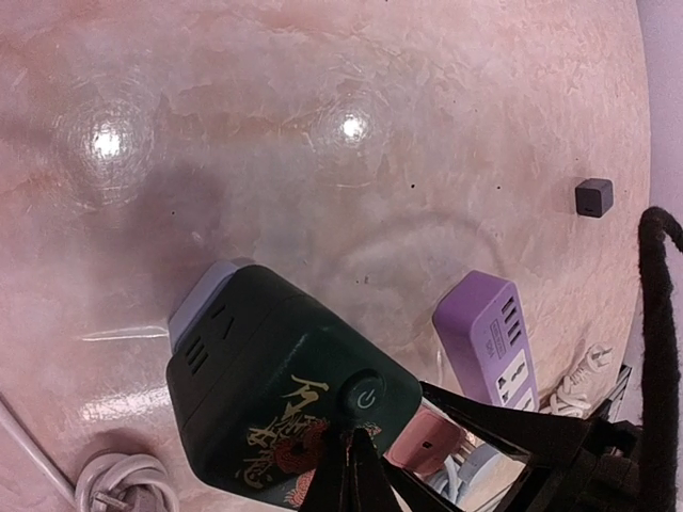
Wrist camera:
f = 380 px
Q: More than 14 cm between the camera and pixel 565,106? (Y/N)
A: Y
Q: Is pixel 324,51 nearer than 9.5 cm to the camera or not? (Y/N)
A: N
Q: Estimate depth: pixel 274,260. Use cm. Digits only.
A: 16.9
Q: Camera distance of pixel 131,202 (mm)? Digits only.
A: 132
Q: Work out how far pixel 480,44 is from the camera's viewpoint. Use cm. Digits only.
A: 20.9
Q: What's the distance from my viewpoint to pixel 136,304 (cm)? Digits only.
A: 14.0
